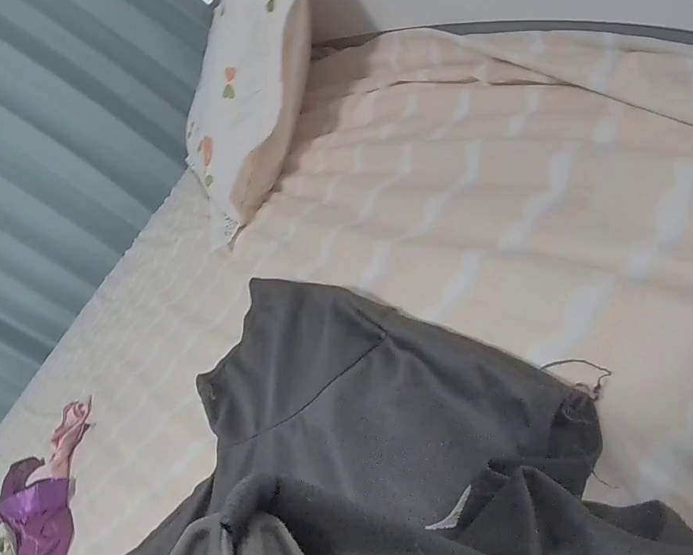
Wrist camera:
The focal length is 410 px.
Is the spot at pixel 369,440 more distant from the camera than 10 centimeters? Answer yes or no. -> yes
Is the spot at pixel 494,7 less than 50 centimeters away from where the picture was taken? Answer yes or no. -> yes
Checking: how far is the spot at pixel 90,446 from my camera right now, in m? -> 0.490 meters
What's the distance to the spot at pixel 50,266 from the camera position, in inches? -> 52.3 inches
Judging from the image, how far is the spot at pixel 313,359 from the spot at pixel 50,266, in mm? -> 1535 millimeters
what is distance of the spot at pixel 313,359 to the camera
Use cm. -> 29.5 centimeters
